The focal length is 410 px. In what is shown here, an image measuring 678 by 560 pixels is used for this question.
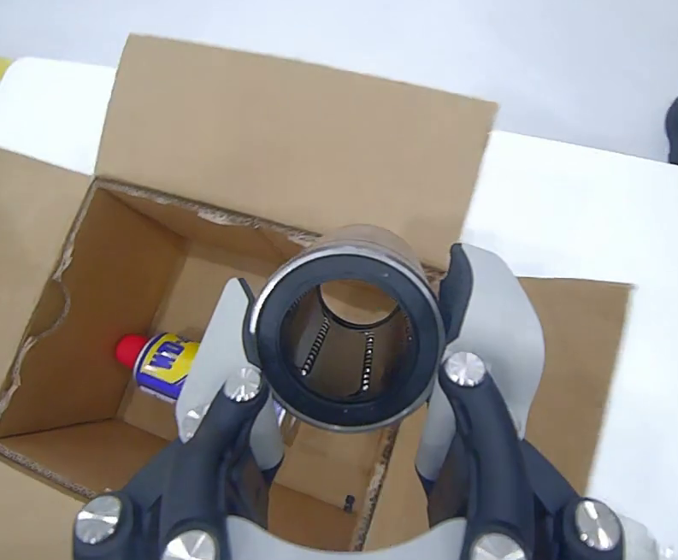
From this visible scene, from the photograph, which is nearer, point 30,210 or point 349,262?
point 349,262

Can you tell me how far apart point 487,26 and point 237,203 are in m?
1.26

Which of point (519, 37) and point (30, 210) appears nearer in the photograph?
point (30, 210)

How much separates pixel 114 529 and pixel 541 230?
458mm

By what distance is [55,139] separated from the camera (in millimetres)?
564

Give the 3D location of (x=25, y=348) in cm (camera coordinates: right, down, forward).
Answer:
(-25.4, 5.5, 33.4)

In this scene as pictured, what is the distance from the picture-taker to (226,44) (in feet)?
4.41

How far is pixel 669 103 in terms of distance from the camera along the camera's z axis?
1046 millimetres

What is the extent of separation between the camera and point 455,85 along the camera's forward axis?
117.4 cm

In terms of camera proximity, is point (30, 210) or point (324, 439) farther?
point (324, 439)

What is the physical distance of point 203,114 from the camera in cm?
32.3

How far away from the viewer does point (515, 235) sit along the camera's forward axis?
0.44 metres

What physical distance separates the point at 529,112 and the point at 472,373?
1.25 m

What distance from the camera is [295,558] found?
0.197 feet

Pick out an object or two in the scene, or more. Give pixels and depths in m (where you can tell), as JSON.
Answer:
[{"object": "metal cylinder sleeve", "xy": [342, 335]}, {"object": "box floor", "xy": [153, 413], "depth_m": 0.457}]

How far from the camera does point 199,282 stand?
0.48m

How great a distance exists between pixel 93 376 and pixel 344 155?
33.1 cm

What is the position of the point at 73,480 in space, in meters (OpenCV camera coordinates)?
(-0.198, 0.148, 0.304)
